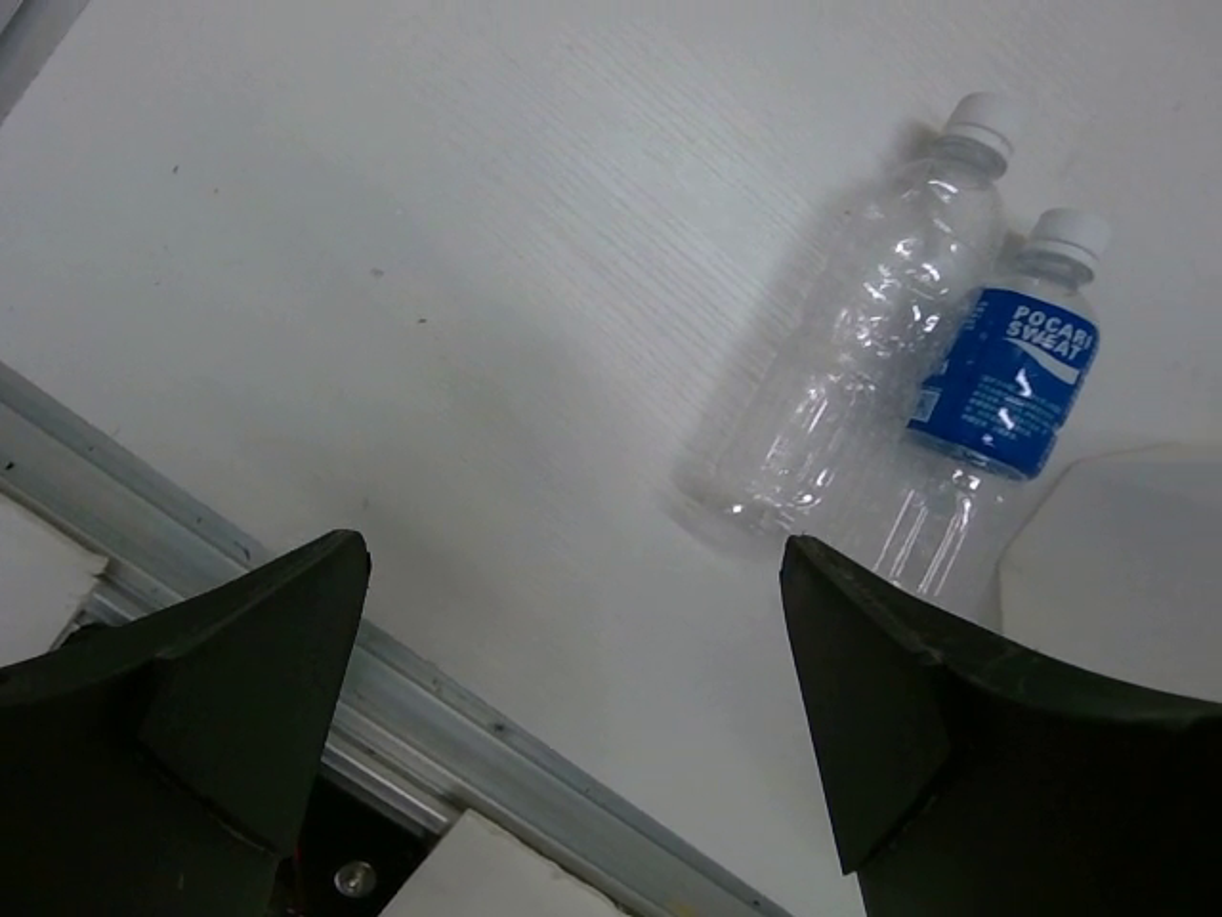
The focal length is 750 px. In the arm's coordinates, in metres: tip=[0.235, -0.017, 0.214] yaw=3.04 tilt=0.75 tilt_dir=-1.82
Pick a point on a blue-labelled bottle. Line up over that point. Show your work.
Blue-labelled bottle: at (997, 394)
Going straight down, the gripper lands at: (527, 438)
Gap right in the image ~ 0.193 m
Gap up in the image ~ 0.023 m
Image right, in the arm's axes = (cos(yaw), sin(yaw)) = (cos(3.04), sin(3.04)) = (-0.995, 0.101)
Image up, in the arm's axes = (-sin(yaw), cos(yaw)) = (-0.101, -0.995)
Move = gap right * image right + gap up * image up = 0.193 * (-0.995, 0.101) + 0.023 * (-0.101, -0.995) = (-0.194, -0.003) m
New position = tip + move = (0.235, -0.017) + (-0.194, -0.003) = (0.041, -0.020) m
Distance to move = sqrt((-0.194)**2 + (-0.003)**2) = 0.194 m
Lined up before the move (within 0.02 m)? 0.194 >= 0.02, so no
